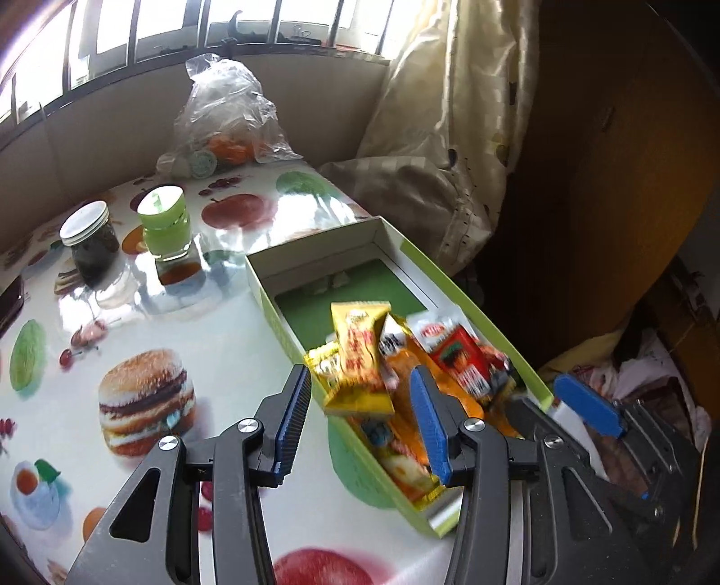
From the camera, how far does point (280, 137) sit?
1.211ft

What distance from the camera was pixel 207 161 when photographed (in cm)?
34.3

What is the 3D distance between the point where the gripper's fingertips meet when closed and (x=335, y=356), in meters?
0.06

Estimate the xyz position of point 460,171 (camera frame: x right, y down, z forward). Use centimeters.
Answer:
(20.8, -26.7, 49.0)

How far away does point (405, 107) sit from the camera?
533mm

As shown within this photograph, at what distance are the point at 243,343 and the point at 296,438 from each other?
136mm

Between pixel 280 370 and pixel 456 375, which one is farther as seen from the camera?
pixel 280 370

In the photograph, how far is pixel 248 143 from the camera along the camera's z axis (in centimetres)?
34.0

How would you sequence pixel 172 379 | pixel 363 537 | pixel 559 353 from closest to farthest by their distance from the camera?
1. pixel 363 537
2. pixel 172 379
3. pixel 559 353

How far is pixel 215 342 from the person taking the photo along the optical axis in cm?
19.7

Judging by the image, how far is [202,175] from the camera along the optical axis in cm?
35.3

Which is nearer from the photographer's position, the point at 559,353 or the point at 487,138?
the point at 487,138

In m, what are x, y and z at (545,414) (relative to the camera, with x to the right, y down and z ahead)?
(0.091, 0.055, 0.104)

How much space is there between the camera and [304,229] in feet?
1.00

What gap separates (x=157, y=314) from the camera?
7.80 inches

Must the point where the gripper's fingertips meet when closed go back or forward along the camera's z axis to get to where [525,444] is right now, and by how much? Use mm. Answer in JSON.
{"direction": "back", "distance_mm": 64}

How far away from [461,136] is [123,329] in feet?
2.04

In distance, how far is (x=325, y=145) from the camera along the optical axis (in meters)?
0.58

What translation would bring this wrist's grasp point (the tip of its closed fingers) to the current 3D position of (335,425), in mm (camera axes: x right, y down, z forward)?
(-15, 48, 43)

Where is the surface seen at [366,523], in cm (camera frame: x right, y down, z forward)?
(0.5, 14.0, 13.5)

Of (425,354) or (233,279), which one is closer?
(425,354)

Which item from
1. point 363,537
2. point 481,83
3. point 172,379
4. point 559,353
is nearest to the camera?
point 363,537

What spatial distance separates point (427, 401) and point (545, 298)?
88.1cm

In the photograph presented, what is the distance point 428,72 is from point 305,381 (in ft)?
2.31

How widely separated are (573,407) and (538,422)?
0.165ft

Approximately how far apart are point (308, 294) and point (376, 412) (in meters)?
0.13

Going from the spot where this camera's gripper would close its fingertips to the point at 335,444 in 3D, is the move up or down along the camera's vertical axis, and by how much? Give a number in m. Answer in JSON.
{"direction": "down", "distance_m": 0.060}
